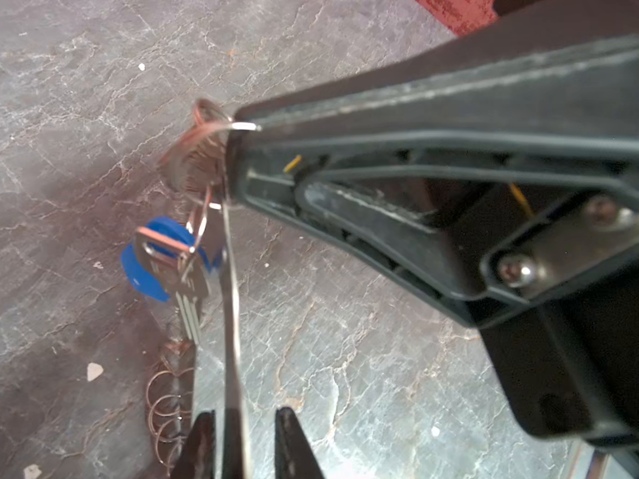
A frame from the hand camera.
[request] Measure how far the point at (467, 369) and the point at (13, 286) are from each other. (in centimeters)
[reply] 30.7 cm
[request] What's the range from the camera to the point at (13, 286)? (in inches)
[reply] 7.2 in
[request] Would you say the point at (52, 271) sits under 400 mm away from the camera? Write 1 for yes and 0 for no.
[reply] 1
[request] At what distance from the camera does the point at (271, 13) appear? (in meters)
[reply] 0.412 m
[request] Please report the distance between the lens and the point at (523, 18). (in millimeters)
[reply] 75 mm
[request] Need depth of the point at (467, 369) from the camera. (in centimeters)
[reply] 29.9 cm
